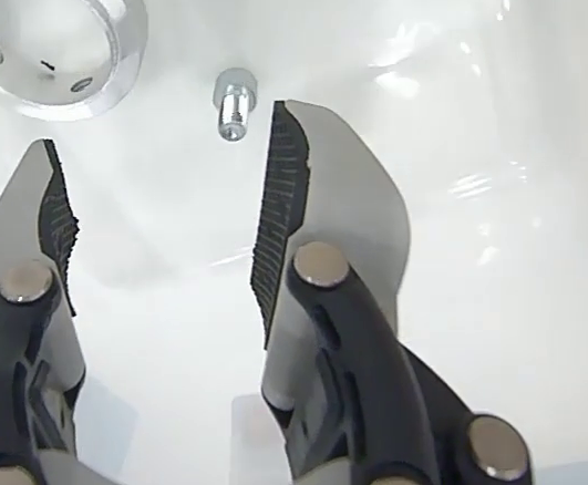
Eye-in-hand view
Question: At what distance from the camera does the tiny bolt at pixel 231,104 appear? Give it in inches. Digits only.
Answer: 5.6

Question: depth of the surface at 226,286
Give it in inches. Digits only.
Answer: 8.7

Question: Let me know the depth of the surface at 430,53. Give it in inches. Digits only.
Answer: 5.6

